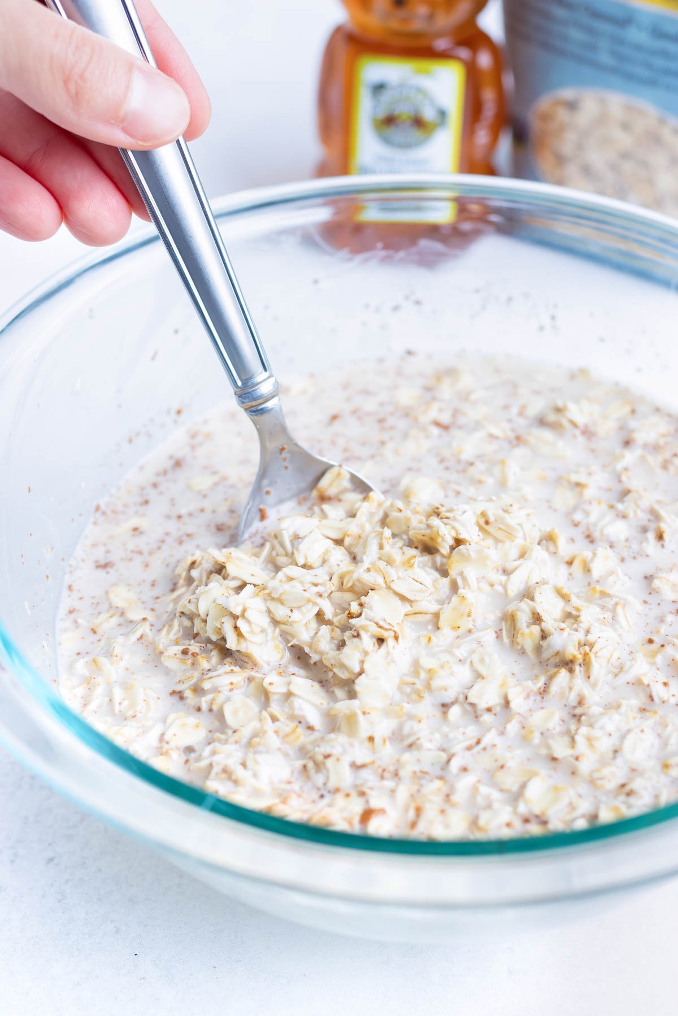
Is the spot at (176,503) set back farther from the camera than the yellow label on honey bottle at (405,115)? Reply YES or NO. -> NO
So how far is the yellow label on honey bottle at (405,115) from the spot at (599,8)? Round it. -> roughly 8 cm
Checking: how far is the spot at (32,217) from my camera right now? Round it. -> roughly 45 cm
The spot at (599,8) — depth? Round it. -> roughly 56 cm
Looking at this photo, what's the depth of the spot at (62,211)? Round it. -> roughly 45 cm
